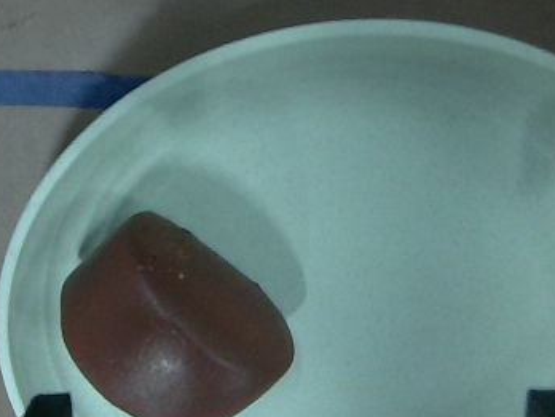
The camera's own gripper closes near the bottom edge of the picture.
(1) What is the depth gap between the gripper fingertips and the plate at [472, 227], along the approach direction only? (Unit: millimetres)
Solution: around 52 millimeters
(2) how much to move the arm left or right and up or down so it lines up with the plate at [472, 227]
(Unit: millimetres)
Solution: right 54 millimeters, up 28 millimeters
